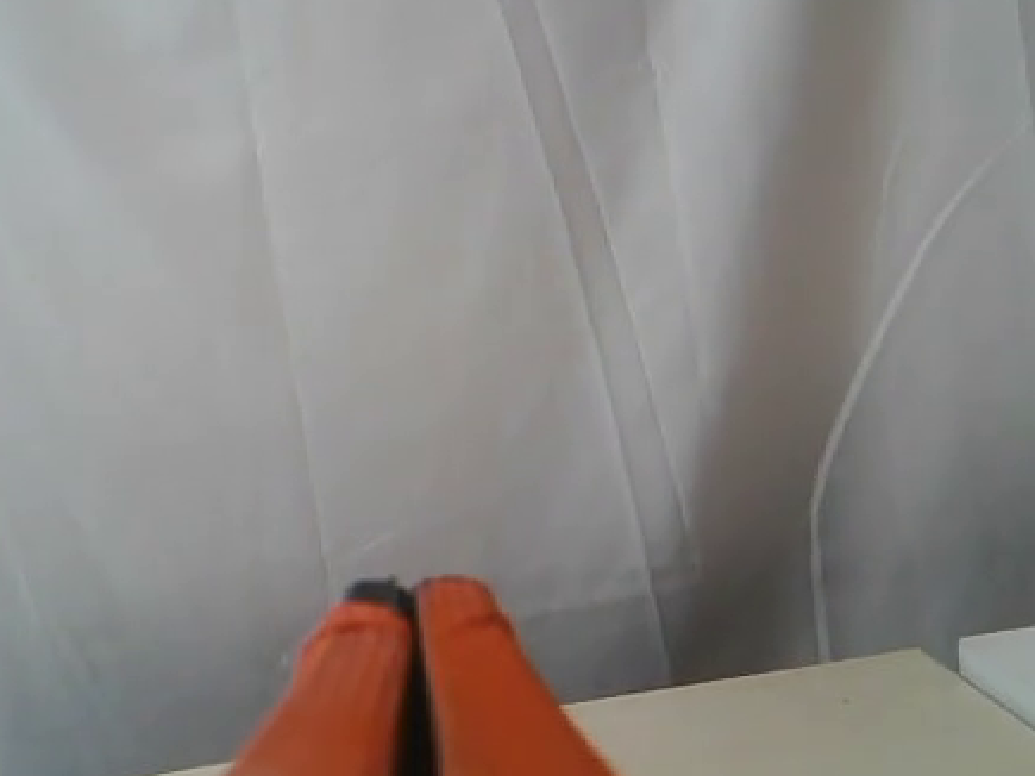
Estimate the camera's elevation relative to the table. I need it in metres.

0.315 m

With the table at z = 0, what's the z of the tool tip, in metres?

0.267 m

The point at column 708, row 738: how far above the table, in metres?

0.000 m

